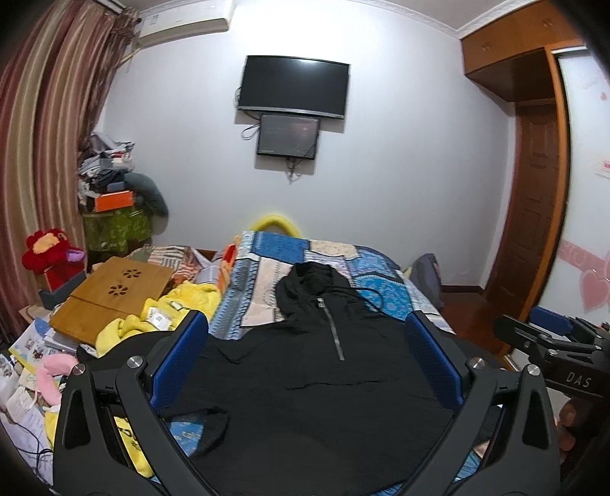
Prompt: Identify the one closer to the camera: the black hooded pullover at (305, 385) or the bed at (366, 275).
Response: the black hooded pullover

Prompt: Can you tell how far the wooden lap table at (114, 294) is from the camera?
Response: about 0.58 m

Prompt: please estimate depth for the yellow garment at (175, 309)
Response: about 0.54 m

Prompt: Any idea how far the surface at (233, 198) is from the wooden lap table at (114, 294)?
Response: about 1.13 m

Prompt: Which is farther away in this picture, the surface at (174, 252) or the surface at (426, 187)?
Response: the surface at (426, 187)

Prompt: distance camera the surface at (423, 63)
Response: about 1.27 m

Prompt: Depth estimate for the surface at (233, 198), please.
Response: about 1.59 m

